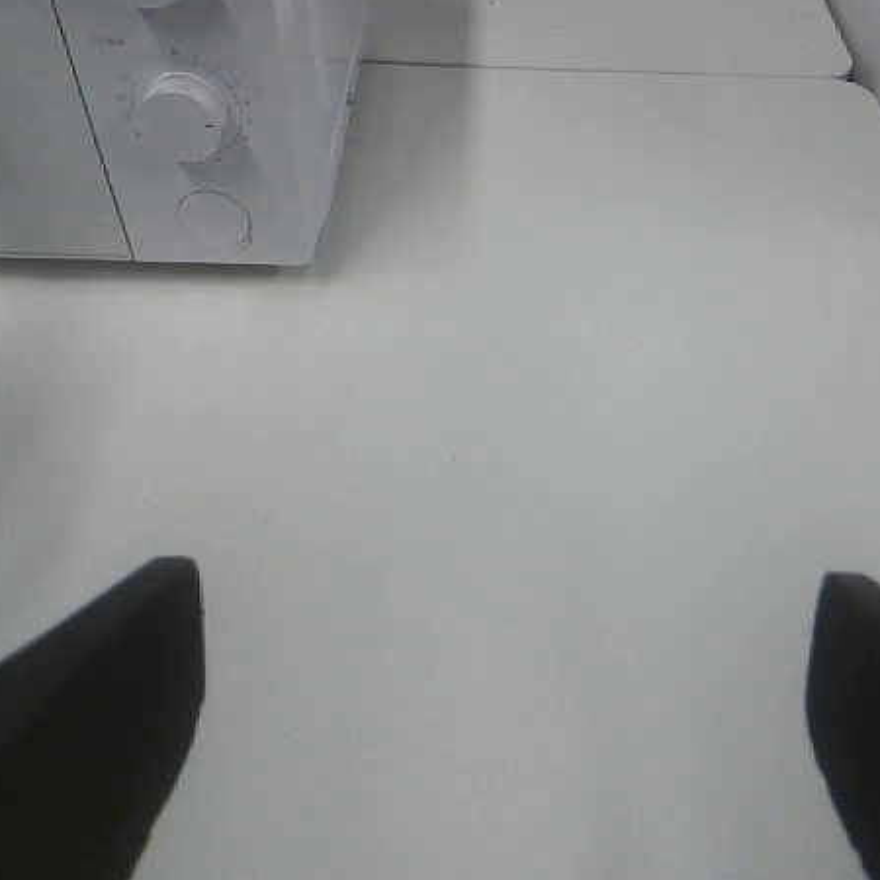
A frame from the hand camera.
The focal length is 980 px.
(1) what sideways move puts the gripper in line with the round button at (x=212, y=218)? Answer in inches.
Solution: About 6 inches left.
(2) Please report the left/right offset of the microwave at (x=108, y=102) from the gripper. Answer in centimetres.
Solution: Estimate: 18 centimetres left.
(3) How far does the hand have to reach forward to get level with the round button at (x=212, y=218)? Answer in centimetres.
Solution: About 39 centimetres.
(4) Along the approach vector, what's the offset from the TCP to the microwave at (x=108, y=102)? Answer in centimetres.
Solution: Something like 36 centimetres.
